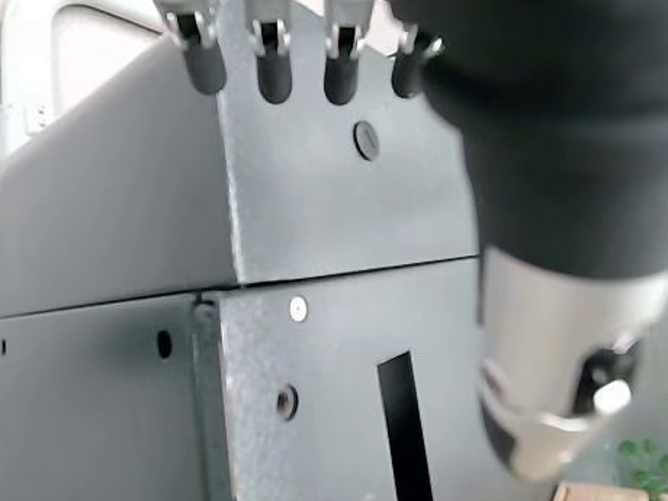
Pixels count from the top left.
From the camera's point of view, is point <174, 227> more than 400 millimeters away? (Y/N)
N

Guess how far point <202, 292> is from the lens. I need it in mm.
180 millimeters

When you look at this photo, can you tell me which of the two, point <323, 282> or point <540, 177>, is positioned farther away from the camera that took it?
point <323, 282>

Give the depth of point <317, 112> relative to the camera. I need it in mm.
227 millimeters

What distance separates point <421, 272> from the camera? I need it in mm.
290 millimeters

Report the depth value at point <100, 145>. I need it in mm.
240 millimeters

